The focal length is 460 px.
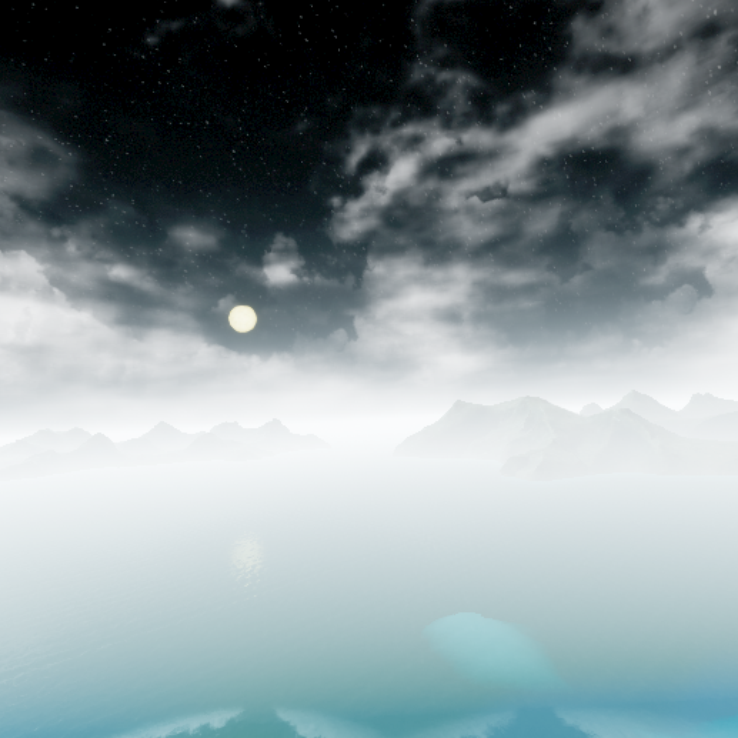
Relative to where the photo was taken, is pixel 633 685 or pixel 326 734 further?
pixel 633 685

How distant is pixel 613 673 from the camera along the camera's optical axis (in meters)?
83.0

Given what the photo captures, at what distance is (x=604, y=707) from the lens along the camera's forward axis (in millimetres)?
71077

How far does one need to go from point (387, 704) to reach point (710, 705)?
156 ft

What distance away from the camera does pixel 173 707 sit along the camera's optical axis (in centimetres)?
7453

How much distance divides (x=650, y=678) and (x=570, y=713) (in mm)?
20285

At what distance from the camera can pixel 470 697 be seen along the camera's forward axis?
74737mm

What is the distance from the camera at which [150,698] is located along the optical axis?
7763 centimetres

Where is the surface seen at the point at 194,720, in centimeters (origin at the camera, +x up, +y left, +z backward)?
(-5608, 2813, -7145)

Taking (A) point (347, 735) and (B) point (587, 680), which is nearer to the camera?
(A) point (347, 735)

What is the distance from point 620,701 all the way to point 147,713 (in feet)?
249

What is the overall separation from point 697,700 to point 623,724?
14772 millimetres

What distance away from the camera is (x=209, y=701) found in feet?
248

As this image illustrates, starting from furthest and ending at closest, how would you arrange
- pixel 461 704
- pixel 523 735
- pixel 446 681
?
1. pixel 446 681
2. pixel 461 704
3. pixel 523 735

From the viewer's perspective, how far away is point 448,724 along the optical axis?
237 ft

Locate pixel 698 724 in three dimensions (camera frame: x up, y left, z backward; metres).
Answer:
(-48.27, -43.75, -66.17)

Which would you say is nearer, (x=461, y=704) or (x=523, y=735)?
(x=523, y=735)

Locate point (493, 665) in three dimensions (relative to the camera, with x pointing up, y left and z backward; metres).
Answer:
(-49.84, -19.91, -78.75)

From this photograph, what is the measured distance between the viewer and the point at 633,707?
2905 inches

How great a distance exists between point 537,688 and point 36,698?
8426cm

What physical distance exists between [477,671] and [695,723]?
29060mm

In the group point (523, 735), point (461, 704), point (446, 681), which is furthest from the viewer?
point (446, 681)

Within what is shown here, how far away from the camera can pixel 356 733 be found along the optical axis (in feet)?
235
